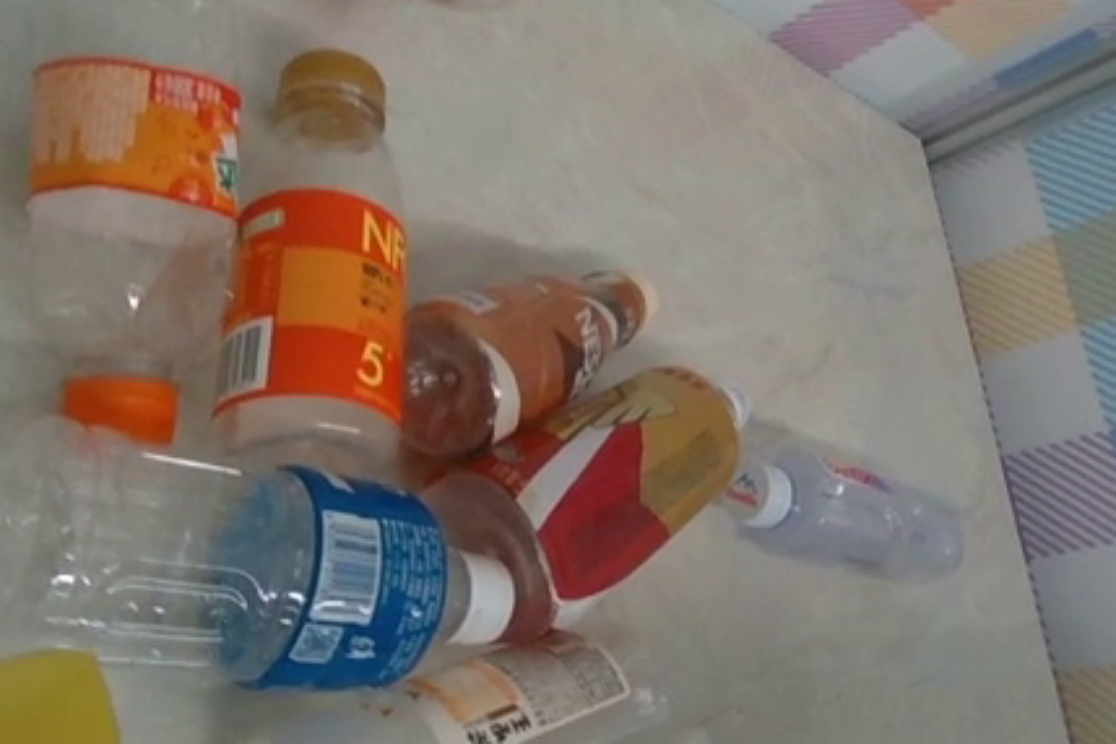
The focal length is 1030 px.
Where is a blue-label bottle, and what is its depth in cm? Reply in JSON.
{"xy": [305, 578], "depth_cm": 27.8}
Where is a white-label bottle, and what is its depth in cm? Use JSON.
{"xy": [487, 719], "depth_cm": 31.4}
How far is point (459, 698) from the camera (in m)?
0.316
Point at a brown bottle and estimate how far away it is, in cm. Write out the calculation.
Position in the image: (513, 355)
Endpoints: (508, 285), (538, 420)
Apparent size = √((538 − 508)² + (420 − 285)²) = 138 px
Real size ≈ 5.0 cm
Distance from the camera = focal length × real size / apparent size = 1030 × 5.0 / 138 = 37.3 cm
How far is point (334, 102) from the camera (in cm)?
37.5
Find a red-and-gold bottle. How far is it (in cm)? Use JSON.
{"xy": [636, 466], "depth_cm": 38.7}
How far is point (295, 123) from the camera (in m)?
0.375
